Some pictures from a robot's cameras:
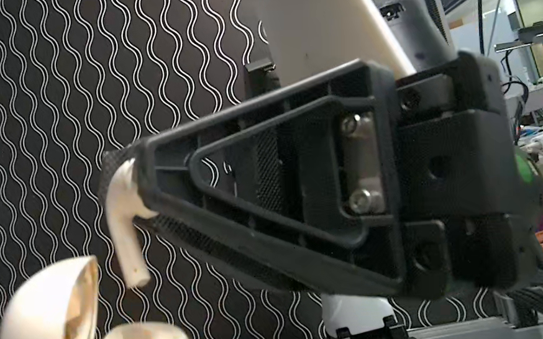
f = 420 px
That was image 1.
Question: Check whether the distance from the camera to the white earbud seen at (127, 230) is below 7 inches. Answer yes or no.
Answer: Yes.

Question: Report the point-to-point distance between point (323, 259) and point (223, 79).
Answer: 27.0 inches.

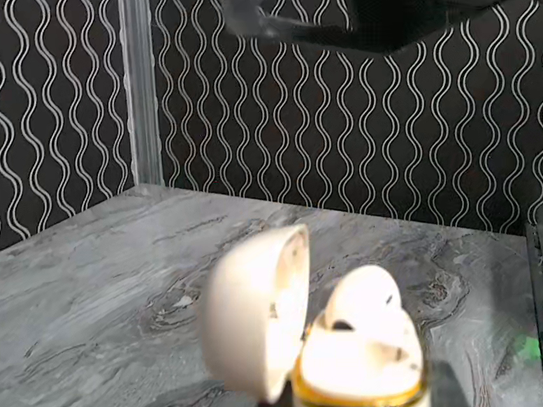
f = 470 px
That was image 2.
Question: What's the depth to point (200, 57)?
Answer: 35.7 inches.

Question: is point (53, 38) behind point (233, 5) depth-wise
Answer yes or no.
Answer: Yes.

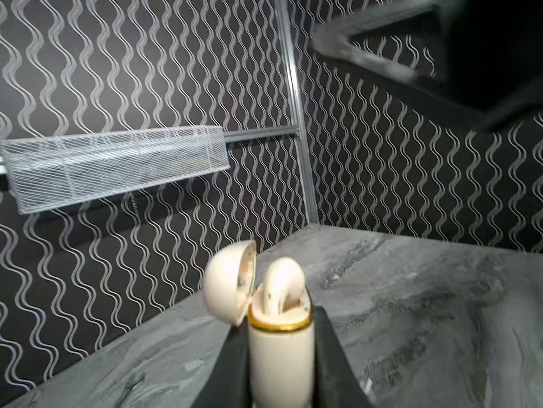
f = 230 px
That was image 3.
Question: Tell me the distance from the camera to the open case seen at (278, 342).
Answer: 2.7 inches.

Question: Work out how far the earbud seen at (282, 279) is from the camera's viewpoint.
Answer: 3.3 inches.

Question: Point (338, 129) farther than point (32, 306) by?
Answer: 13.8 inches.

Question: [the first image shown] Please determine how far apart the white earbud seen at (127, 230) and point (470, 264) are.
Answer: 3.8 inches.

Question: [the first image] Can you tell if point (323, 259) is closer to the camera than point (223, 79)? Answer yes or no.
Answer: Yes.

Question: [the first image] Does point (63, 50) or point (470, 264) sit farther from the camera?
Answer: Point (63, 50).

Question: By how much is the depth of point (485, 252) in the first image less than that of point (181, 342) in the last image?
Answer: 14.2 inches.

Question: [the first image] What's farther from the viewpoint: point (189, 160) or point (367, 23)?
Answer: Point (367, 23).

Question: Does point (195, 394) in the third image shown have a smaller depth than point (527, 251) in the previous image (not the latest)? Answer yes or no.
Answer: Yes.

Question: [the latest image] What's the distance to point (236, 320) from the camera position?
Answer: 3.1 inches.

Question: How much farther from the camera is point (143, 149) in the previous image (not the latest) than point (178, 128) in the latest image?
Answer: 15.4 inches.

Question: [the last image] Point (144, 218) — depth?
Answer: 24.6 inches.

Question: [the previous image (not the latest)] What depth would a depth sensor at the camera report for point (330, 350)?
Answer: 3.2 inches.

